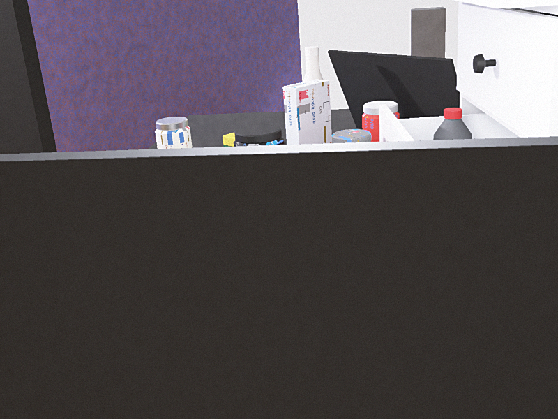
> Order the spot at pixel 358,106 and the box at pixel 307,112 by distance to the camera: which is closest?
1. the spot at pixel 358,106
2. the box at pixel 307,112
2.
> Figure out whether the spot at pixel 397,233 or the spot at pixel 407,96 is nearer the camera.
1. the spot at pixel 407,96
2. the spot at pixel 397,233
2.
> whats closer to the camera the spot at pixel 321,116 or the spot at pixel 548,135
1. the spot at pixel 321,116
2. the spot at pixel 548,135
2.
> how far is it the spot at pixel 397,233 to the spot at pixel 407,96
1. 1.51 meters
2. 0.71 meters
3. 1.03 meters
4. 2.21 meters
3.
> Find the distance between the spot at pixel 451,128 and the camera.
1. 0.54 meters
2. 1.06 meters
2.
> what is distance of the spot at pixel 37,81 to the camera
1. 1.37 meters
2. 0.89 meters
3. 3.22 meters
4. 2.10 meters
4.
